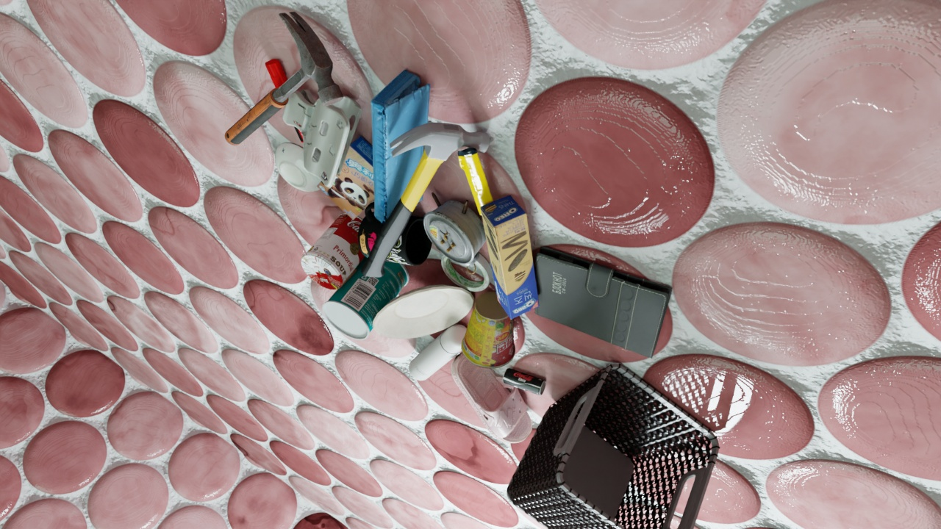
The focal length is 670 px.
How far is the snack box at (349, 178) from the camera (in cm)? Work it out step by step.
Edge pixels: (371, 144), (338, 206)
True span ≈ 11.7 cm
Span in pixels = sqrt((371 - 338)^2 + (206 - 144)^2) = 70 px
Depth = focal length * true span / span in pixels = 670 * 11.7 / 70 = 112.0 cm
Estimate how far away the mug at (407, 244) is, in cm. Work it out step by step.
Edge pixels: (359, 227), (431, 248)
True span ≈ 12.7 cm
Span in pixels = sqrt((431 - 359)^2 + (248 - 227)^2) = 75 px
Depth = focal length * true span / span in pixels = 670 * 12.7 / 75 = 113.5 cm
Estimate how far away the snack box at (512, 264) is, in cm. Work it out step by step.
Edge pixels: (501, 198), (523, 314)
True span ≈ 18.3 cm
Span in pixels = sqrt((523 - 501)^2 + (314 - 198)^2) = 118 px
Depth = focal length * true span / span in pixels = 670 * 18.3 / 118 = 103.9 cm
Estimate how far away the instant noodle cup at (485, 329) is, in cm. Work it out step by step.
Edge pixels: (488, 291), (488, 367)
True span ≈ 13.6 cm
Span in pixels = 367 - 291 = 76 px
Depth = focal length * true span / span in pixels = 670 * 13.6 / 76 = 119.9 cm
